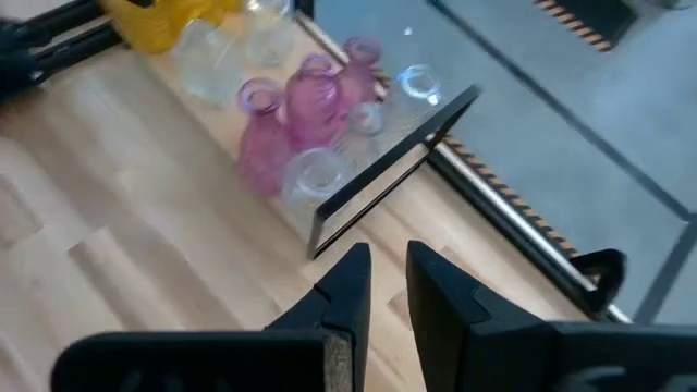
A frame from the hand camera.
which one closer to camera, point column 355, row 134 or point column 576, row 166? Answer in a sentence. Point column 355, row 134 is closer.
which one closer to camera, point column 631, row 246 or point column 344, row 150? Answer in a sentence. Point column 344, row 150 is closer.
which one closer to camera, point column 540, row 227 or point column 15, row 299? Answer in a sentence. Point column 15, row 299 is closer.
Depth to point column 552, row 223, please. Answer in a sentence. Point column 552, row 223 sits about 1.51 m away.
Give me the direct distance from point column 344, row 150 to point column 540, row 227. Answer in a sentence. The distance is about 1.40 m.
